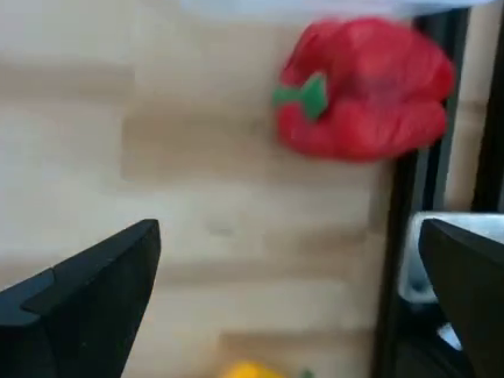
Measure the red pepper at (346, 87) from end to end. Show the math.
Physical size ≈ 8.1 cm
Edge pixels: (279, 78), (441, 100)
Size in pixels = √((441 - 279)² + (100 - 78)²) = 163 px
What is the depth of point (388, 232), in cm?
23.0
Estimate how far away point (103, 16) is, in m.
0.19
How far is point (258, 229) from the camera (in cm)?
22.0
